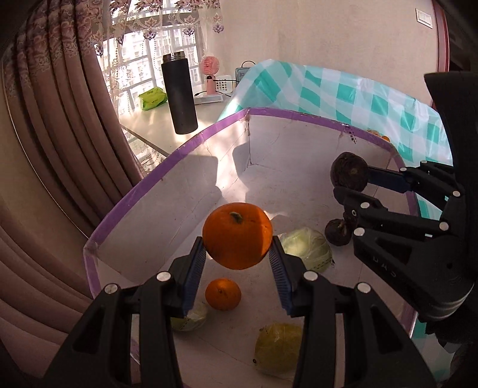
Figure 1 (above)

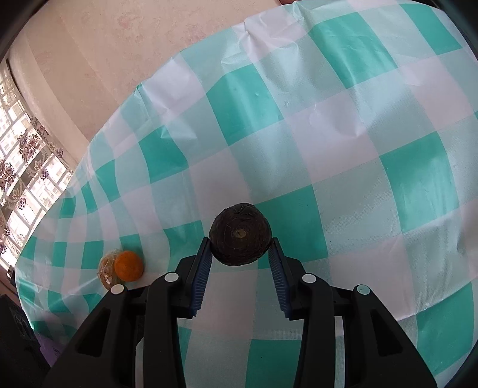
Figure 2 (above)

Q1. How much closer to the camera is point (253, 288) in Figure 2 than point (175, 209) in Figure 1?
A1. 9.6 centimeters

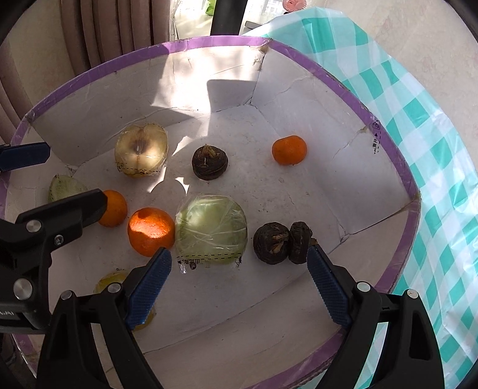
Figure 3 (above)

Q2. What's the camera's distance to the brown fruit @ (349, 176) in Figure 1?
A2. 14.8 centimeters

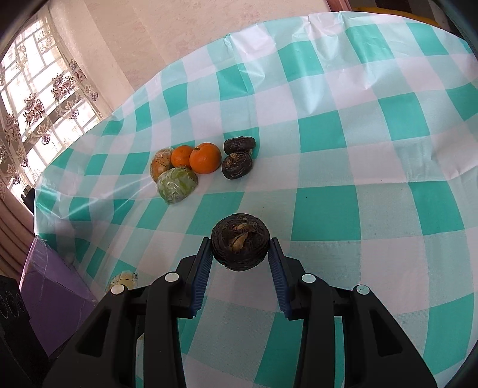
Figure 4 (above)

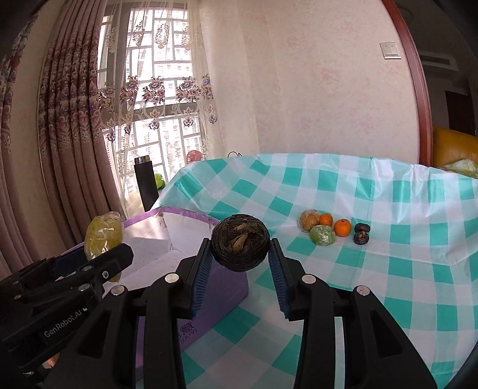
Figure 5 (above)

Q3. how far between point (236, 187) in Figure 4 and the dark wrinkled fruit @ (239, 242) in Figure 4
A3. 11.0 centimeters

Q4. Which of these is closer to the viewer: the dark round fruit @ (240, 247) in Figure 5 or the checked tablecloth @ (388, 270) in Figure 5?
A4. The dark round fruit

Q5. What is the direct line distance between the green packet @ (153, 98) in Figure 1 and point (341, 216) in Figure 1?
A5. 85.6 centimeters

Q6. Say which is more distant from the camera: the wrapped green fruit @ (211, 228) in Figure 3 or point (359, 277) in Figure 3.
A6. The wrapped green fruit @ (211, 228) in Figure 3

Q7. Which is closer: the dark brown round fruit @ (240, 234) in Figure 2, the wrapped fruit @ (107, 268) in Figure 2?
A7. The dark brown round fruit

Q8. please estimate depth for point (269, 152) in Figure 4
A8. 23.0 centimeters

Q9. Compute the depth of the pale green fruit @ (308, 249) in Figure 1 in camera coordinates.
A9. 18.9 centimeters

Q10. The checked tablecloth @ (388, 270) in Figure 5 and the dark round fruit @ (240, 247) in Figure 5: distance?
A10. 32.9 centimeters

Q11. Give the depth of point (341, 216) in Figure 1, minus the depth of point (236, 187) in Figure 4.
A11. 4.3 centimeters

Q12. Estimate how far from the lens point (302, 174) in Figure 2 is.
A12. 13.9 centimeters

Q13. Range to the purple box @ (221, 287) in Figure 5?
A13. 22.0 centimeters

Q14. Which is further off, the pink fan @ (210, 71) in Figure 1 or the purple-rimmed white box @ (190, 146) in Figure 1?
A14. The pink fan

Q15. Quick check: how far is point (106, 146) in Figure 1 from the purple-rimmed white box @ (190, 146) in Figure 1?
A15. 50.4 centimeters

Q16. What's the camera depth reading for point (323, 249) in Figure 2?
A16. 11.9 centimeters

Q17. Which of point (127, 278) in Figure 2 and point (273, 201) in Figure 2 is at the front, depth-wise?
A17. Point (273, 201) in Figure 2

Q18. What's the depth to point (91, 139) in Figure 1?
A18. 44.4 centimeters

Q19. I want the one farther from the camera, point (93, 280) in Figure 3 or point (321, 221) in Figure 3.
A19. Point (321, 221) in Figure 3

